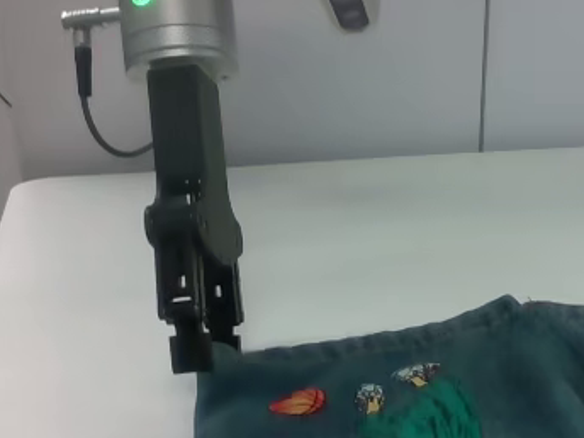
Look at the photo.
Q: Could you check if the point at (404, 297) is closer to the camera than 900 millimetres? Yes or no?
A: yes
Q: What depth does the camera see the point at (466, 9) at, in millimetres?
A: ~857 millimetres
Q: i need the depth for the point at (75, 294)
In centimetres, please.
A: ~65 centimetres
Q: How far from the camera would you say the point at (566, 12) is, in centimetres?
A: ~86 centimetres
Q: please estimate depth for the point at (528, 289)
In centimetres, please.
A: ~62 centimetres
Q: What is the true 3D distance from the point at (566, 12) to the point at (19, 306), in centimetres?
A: ~51 centimetres
